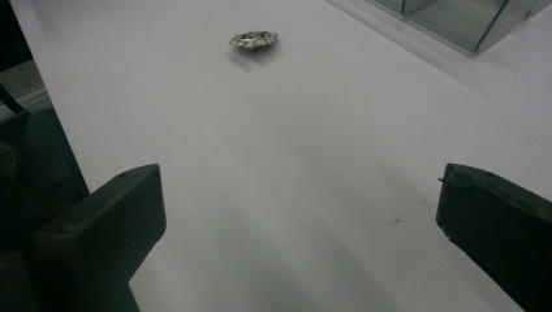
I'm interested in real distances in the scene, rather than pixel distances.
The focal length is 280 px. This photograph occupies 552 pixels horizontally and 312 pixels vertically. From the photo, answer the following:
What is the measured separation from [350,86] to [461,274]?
123mm

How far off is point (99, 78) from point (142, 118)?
63 millimetres

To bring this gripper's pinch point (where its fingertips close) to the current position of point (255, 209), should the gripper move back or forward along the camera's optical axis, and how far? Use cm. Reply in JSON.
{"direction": "forward", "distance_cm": 3.7}

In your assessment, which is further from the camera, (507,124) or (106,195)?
(507,124)

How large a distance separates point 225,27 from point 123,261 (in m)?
0.216

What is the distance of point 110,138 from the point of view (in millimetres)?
183

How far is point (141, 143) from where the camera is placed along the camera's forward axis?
0.179 m

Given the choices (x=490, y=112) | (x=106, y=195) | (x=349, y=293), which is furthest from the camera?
(x=490, y=112)

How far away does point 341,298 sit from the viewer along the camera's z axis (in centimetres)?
12.3

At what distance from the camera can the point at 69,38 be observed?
0.249 m

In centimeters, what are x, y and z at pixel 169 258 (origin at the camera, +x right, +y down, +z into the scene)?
(-5.2, 5.1, 13.9)

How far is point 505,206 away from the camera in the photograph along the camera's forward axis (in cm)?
6.7

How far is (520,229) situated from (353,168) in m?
0.094

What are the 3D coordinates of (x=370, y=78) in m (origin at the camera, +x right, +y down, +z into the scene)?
(0.065, -0.052, 0.192)

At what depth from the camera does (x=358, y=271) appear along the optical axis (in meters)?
0.129

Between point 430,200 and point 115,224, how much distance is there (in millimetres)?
140

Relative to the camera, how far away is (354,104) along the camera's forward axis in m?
0.181

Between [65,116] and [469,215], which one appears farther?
[65,116]

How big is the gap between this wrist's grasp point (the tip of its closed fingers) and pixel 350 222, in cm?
4.9

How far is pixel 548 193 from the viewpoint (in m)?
0.140

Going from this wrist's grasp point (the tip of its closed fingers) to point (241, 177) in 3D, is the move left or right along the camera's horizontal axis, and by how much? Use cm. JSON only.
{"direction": "left", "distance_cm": 2.8}

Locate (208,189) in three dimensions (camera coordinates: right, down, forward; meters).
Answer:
(-0.037, 0.019, 0.158)

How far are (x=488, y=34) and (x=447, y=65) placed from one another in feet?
0.091

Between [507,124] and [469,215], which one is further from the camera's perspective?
[507,124]

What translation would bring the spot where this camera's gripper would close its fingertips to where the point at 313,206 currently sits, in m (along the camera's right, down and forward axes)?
(0.011, 0.020, 0.035)

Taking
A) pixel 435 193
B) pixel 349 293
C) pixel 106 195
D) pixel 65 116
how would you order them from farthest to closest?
pixel 65 116, pixel 435 193, pixel 349 293, pixel 106 195

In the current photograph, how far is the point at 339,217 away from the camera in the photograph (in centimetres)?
14.3
